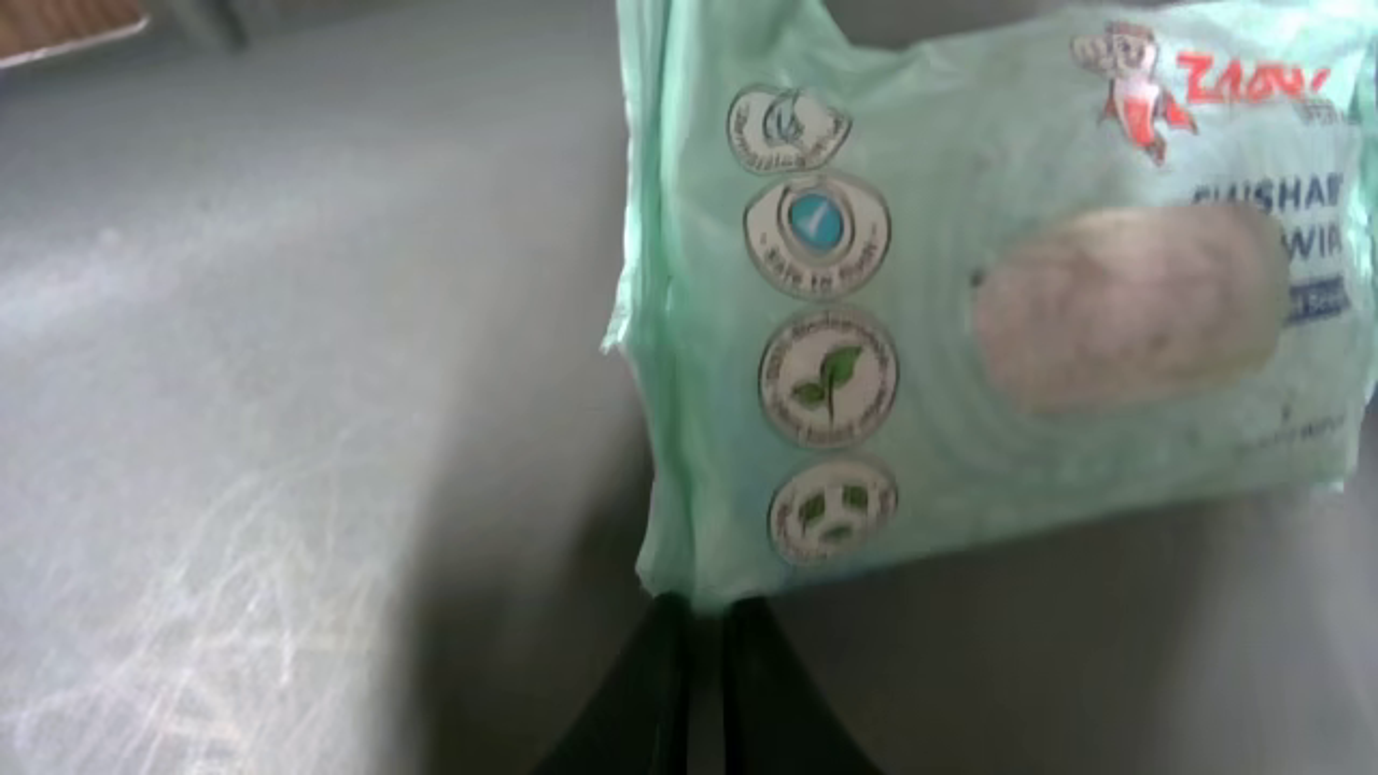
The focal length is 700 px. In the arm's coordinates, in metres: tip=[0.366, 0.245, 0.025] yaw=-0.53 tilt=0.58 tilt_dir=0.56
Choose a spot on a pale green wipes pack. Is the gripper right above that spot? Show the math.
Pale green wipes pack: pixel (963, 354)
Spot straight below the gripper: (686, 636)
Error right in the picture: about 0.023 m
Error up in the picture: about 0.036 m
Picture right, in the arm's axes = (cos(yaw), sin(yaw)) = (cos(-0.53), sin(-0.53)) = (0.863, -0.506)
Picture up, in the arm's axes = (-sin(yaw), cos(yaw)) = (0.506, 0.863)
Move = error right * picture right + error up * picture up = 0.023 * (0.863, -0.506) + 0.036 * (0.506, 0.863) = (0.038, 0.019) m
Goal = tip + move = (0.366, 0.245) + (0.038, 0.019) = (0.404, 0.264) m
Length of the move = sqrt(0.038^2 + 0.019^2) = 0.042 m
Lined up (within 0.02 m)? 0.042 >= 0.02, so no
